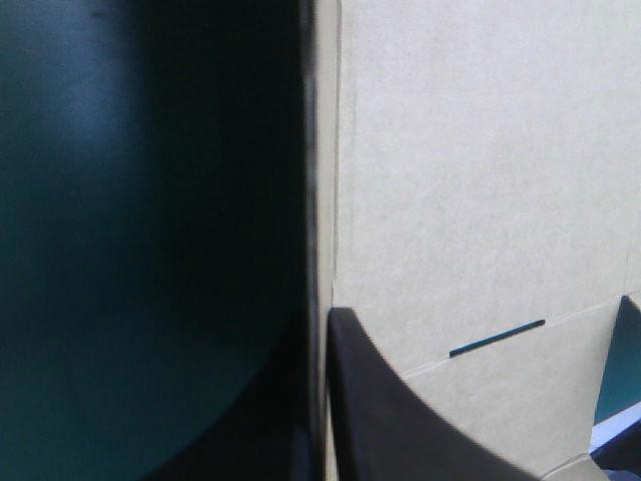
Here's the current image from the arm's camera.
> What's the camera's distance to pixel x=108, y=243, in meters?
0.139 meters
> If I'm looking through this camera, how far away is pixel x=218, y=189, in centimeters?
15.2 centimeters
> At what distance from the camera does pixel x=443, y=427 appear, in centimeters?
7.0 centimeters
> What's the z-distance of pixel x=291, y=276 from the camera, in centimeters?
17.3 centimeters
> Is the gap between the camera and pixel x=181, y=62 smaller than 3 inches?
no
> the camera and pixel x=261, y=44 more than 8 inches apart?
no
